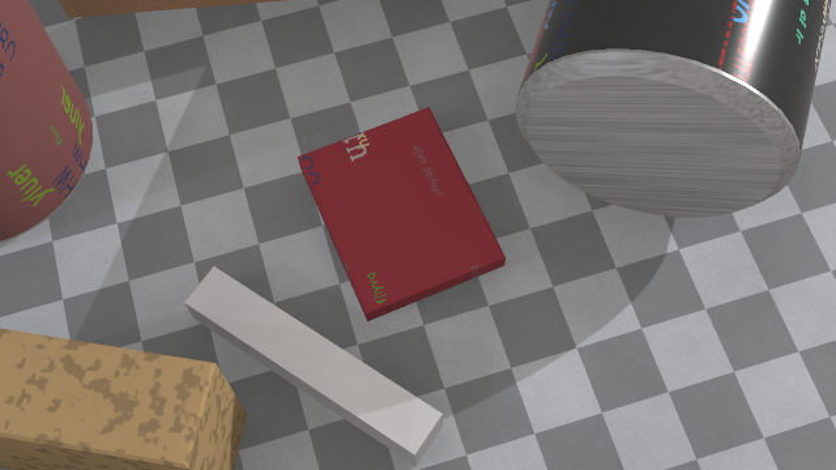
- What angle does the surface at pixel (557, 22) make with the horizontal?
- 59°.
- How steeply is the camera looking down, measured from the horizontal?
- 65°.
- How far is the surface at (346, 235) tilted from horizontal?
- 0°.
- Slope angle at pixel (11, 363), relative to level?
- 0°.
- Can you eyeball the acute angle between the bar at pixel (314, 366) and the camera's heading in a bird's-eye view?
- 53°.
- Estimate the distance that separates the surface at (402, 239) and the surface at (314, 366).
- 5 cm.
